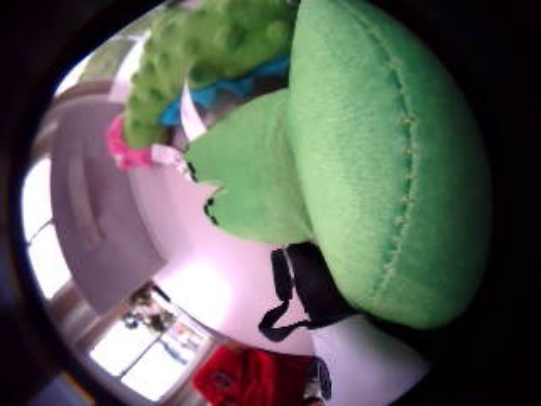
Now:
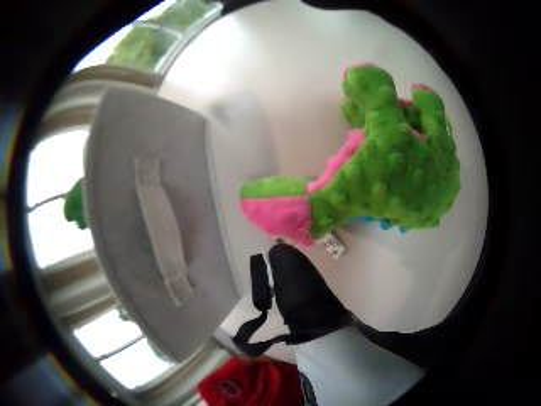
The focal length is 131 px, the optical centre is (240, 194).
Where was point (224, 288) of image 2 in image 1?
[137, 246]
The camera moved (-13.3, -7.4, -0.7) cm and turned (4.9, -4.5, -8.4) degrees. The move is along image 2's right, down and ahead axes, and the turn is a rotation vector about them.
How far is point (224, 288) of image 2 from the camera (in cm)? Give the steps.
In image 1: (137, 246)
Lens distortion: too large to triangulate
Depth by eye ≈ 17.4 cm
